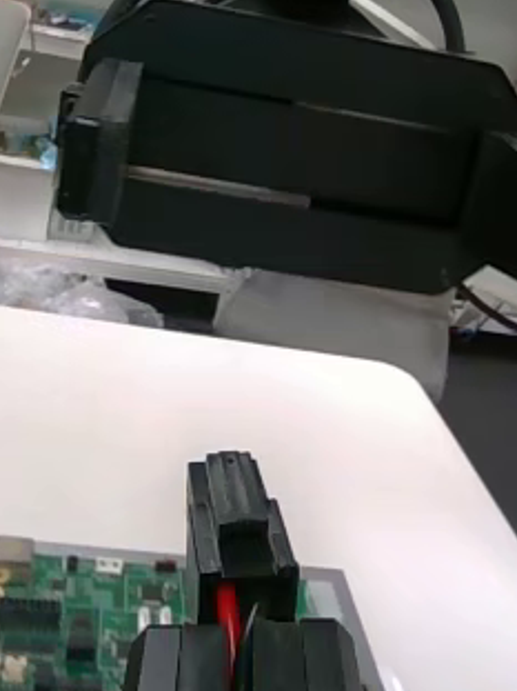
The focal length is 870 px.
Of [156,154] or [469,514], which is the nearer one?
[156,154]

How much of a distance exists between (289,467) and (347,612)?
1.382 ft

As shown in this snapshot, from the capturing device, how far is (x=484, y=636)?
0.69 metres

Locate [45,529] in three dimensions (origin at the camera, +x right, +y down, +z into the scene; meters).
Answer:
(-0.161, 0.138, 0.676)

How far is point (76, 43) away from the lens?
7.959 ft

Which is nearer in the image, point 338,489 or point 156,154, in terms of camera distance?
point 156,154

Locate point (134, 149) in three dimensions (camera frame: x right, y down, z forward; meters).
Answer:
(-0.031, -0.049, 0.216)

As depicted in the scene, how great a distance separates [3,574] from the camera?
397 mm

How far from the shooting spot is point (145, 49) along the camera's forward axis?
20.4 centimetres

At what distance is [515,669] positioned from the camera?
2.164 feet

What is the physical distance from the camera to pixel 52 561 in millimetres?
415

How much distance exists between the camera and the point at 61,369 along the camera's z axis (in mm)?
919

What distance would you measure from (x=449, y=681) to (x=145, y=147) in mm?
527

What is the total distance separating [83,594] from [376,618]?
334 millimetres

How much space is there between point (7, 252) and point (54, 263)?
0.471 ft

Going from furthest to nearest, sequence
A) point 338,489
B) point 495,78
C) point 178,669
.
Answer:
1. point 338,489
2. point 495,78
3. point 178,669

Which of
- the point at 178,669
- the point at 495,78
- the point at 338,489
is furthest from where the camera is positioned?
the point at 338,489

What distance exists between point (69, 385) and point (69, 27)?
1.91 metres

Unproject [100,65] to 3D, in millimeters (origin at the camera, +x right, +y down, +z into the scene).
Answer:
(-37, -66, 200)

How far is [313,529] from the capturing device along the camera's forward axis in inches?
29.94

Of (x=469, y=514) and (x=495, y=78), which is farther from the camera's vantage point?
(x=469, y=514)

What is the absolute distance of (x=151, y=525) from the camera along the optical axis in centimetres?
71.2

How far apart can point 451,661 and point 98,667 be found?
0.36m
